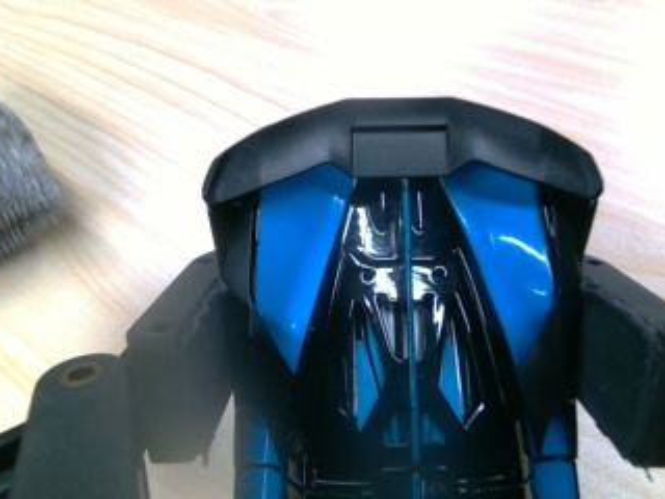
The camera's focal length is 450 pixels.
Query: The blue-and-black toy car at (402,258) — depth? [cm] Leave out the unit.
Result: 7.9
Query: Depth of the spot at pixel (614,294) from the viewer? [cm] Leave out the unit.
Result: 7.2
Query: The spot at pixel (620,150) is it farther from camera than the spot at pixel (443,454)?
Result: yes
